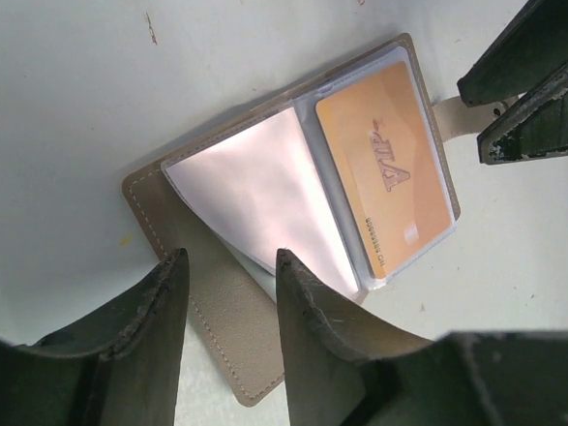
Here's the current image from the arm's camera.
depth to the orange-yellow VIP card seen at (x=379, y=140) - 18.5 centimetres
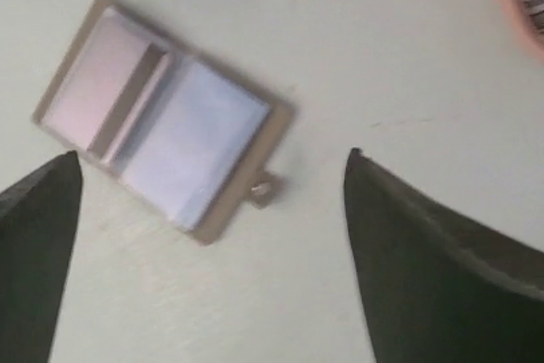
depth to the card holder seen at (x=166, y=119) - 38.2 centimetres
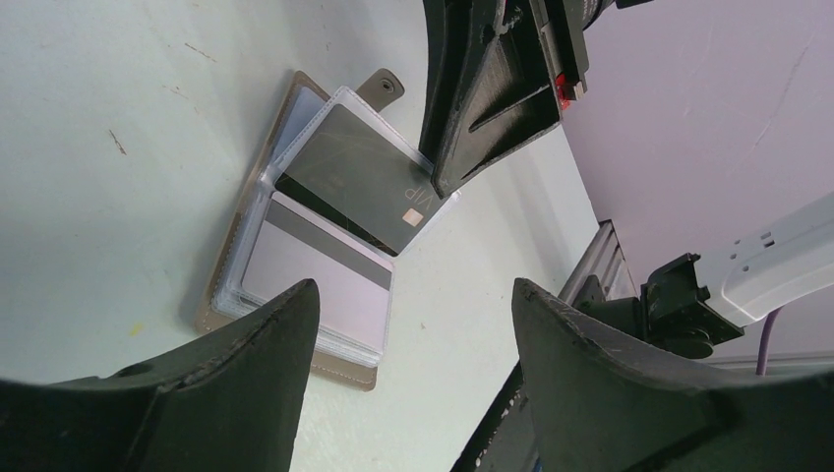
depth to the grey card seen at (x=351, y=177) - 21.9 centimetres
